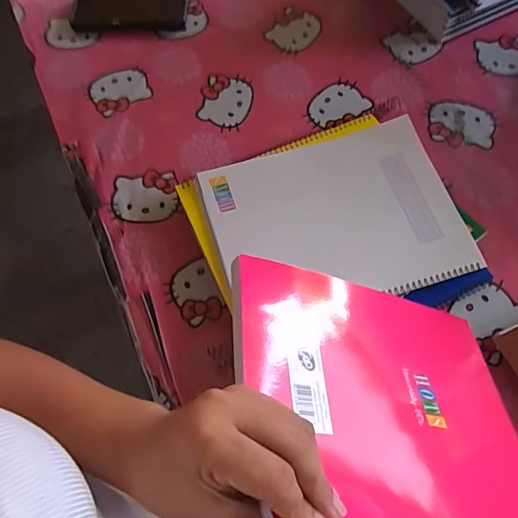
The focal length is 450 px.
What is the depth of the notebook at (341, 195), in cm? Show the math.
Endpoints: (220, 261), (450, 196)
Real span ~ 25.2 cm
Span in pixels = sqrt((450 - 220)**2 + (261 - 196)**2) = 239 px
Depth = focal length * real span / span in pixels = 450 * 25.2 / 239 = 47.4 cm
